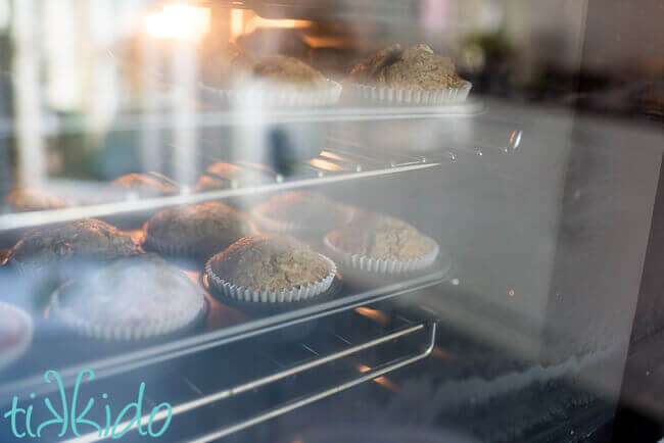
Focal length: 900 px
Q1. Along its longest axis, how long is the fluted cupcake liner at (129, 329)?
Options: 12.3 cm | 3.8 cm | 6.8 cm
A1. 6.8 cm

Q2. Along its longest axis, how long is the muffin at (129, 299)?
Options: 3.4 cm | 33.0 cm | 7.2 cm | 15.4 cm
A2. 7.2 cm

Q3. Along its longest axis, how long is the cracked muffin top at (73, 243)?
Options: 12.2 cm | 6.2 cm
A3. 6.2 cm

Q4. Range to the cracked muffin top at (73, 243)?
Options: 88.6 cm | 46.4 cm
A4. 46.4 cm

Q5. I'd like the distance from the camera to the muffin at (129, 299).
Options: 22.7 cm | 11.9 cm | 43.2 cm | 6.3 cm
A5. 43.2 cm

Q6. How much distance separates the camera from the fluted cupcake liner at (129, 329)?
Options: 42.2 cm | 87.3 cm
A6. 42.2 cm

